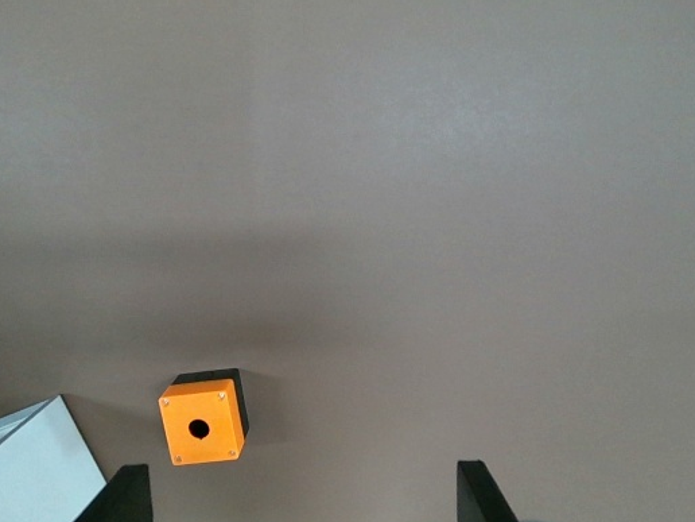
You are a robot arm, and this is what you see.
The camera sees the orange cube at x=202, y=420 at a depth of 52.4 cm.
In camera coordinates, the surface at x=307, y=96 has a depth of 52.9 cm.
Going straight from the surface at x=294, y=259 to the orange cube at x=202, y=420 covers 19.1 cm.
